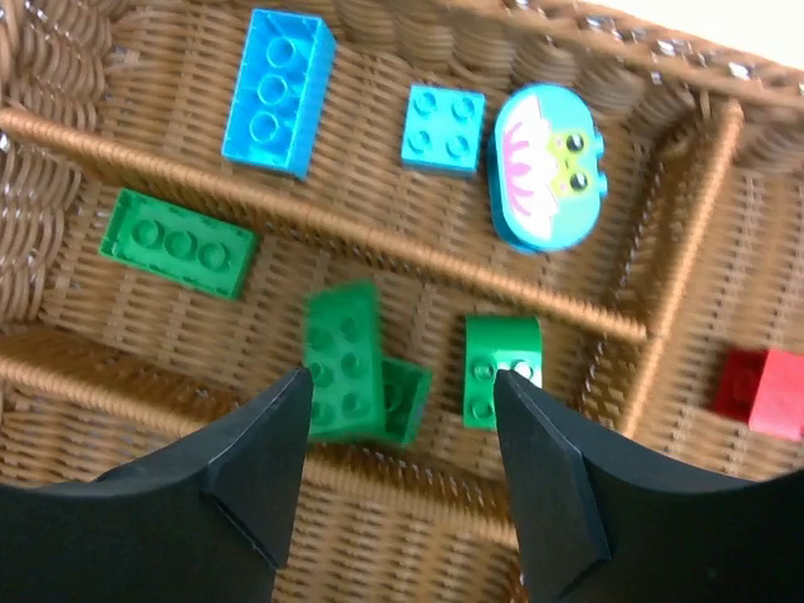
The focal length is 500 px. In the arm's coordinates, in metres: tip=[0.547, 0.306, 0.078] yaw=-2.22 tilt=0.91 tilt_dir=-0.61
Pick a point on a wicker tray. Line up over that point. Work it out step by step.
Wicker tray: at (121, 358)
Going straight down, the gripper lands at: (411, 366)
Error right in the image ≈ -0.129 m
Error up in the image ≈ 0.005 m
Image right, in the arm's axes = (cos(yaw), sin(yaw)) = (cos(-2.22), sin(-2.22)) = (-0.605, -0.797)
Image up, in the arm's axes = (-sin(yaw), cos(yaw)) = (0.797, -0.605)
Move = error right × image right + error up × image up = -0.129 × (-0.605, -0.797) + 0.005 × (0.797, -0.605) = (0.082, 0.100) m
Goal = tip + move = (0.547, 0.306) + (0.082, 0.100) = (0.629, 0.406) m
Length of the move = √(0.082² + 0.100²) = 0.129 m
Lined up before the move (within 0.02 m)? 0.129 ≥ 0.02, so no
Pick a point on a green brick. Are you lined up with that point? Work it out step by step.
Green brick: at (342, 351)
Going straight down, the gripper lands at: (411, 366)
Error right in the image ≈ -0.026 m
Error up in the image ≈ 0.008 m
Image right, in the arm's axes = (cos(yaw), sin(yaw)) = (cos(-2.22), sin(-2.22)) = (-0.605, -0.797)
Image up, in the arm's axes = (-sin(yaw), cos(yaw)) = (0.797, -0.605)
Move = error right × image right + error up × image up = -0.026 × (-0.605, -0.797) + 0.008 × (0.797, -0.605) = (0.022, 0.016) m
Goal = tip + move = (0.547, 0.306) + (0.022, 0.016) = (0.569, 0.322) m
Length of the move = √(0.022² + 0.016²) = 0.027 m
Lined up (within 0.02 m)? 0.027 ≥ 0.02, so no
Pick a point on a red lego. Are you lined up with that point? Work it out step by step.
Red lego: at (760, 395)
Going straight down, the gripper lands at: (411, 366)
Error right in the image ≈ 0.136 m
Error up in the image ≈ -0.011 m
Image right, in the arm's axes = (cos(yaw), sin(yaw)) = (cos(-2.22), sin(-2.22)) = (-0.605, -0.797)
Image up, in the arm's axes = (-sin(yaw), cos(yaw)) = (0.797, -0.605)
Move = error right × image right + error up × image up = 0.136 × (-0.605, -0.797) + (-0.011) × (0.797, -0.605) = (-0.091, -0.102) m
Goal = tip + move = (0.547, 0.306) + (-0.091, -0.102) = (0.456, 0.204) m
Length of the move = √((-0.091)² + (-0.102)²) = 0.137 m
Lined up (within 0.02 m)? 0.137 ≥ 0.02, so no
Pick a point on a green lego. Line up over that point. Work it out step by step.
Green lego: at (194, 250)
Going straight down, the gripper lands at: (411, 366)
Error right in the image ≈ -0.098 m
Error up in the image ≈ 0.053 m
Image right, in the arm's axes = (cos(yaw), sin(yaw)) = (cos(-2.22), sin(-2.22)) = (-0.605, -0.797)
Image up, in the arm's axes = (-sin(yaw), cos(yaw)) = (0.797, -0.605)
Move = error right × image right + error up × image up = -0.098 × (-0.605, -0.797) + 0.053 × (0.797, -0.605) = (0.102, 0.046) m
Goal = tip + move = (0.547, 0.306) + (0.102, 0.046) = (0.649, 0.352) m
Length of the move = √(0.102² + 0.046²) = 0.112 m
Lined up before the move (within 0.02 m)? 0.112 ≥ 0.02, so no
